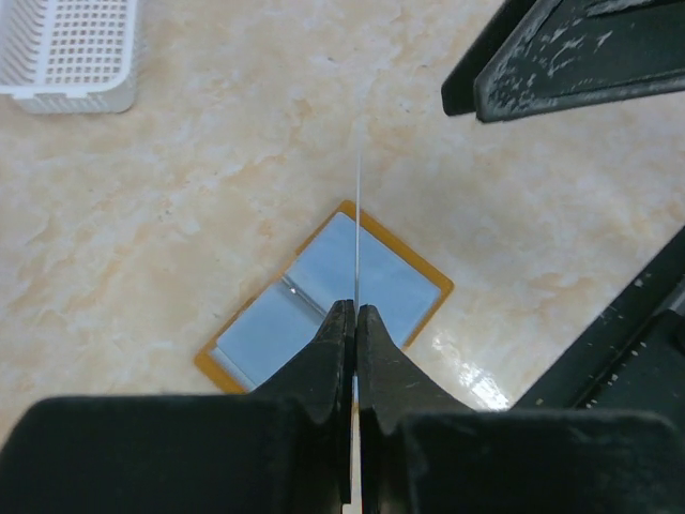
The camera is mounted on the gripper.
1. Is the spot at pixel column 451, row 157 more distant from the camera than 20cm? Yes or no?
yes
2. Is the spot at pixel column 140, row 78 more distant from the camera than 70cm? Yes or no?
no
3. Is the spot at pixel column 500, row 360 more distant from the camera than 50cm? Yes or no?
no
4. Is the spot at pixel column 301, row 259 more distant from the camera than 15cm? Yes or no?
yes
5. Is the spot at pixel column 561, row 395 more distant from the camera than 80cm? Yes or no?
no
